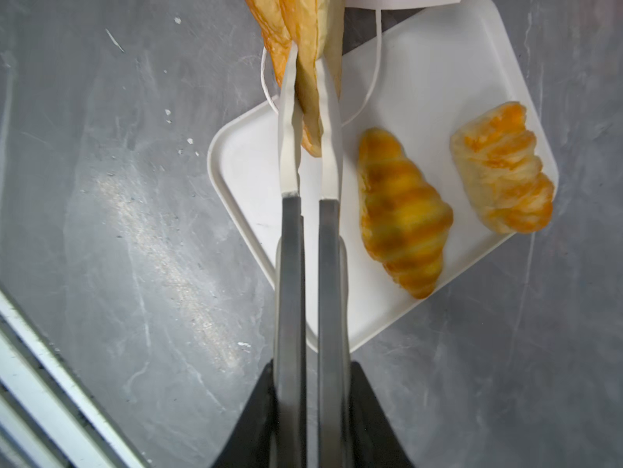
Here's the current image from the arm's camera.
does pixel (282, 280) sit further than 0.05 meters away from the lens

yep

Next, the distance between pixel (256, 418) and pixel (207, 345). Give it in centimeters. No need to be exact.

20 centimeters

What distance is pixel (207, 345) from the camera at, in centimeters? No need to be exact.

24 centimeters

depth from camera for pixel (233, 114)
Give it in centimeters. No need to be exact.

23 centimeters

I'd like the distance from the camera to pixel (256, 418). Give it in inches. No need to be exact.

3 inches

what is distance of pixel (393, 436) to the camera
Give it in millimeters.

65 millimeters

